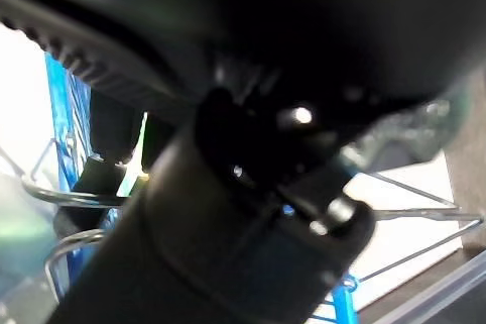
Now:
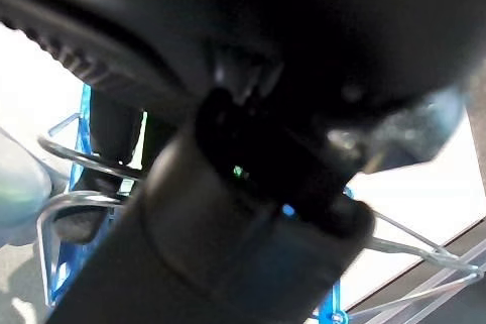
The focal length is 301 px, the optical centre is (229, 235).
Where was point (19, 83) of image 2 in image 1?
[32, 110]
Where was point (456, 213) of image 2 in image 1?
[432, 244]
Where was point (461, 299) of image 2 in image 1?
out of view
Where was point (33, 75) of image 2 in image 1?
[46, 103]
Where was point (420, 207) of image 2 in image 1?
[399, 237]
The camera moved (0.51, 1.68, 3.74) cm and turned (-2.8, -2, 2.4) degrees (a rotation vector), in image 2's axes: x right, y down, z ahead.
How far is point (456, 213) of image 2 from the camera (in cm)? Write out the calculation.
In image 1: (432, 244)
Lens distortion: small
Without the rotation = (432, 244) rotated by (2.8, 2, -2.4) degrees = (448, 220)
Shift in x = 448 - 456 = -8 px, too small to triangulate
Depth: about 77.7 cm
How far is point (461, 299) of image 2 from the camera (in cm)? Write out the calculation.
In image 1: out of view, so can't triangulate
Depth: about 58.6 cm
